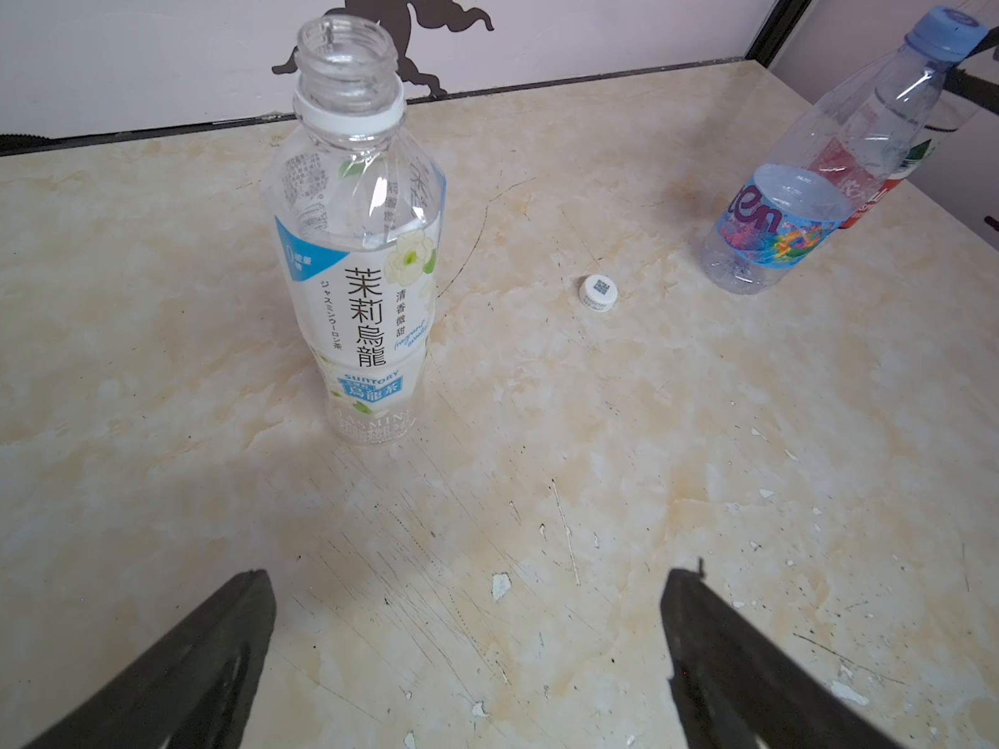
To point straight at the bottle @ <354, 183>, the robot's hand shifts in its camera picture up.
The horizontal offset in the image from the tool tip to the bottle @ <354, 183> is 3.1 centimetres left.
The Euclidean distance from the gripper fingertips to the white cap @ <596, 292> is 29.5 centimetres.
The camera is separated from the bottle @ <354, 183> by 12.5 centimetres.
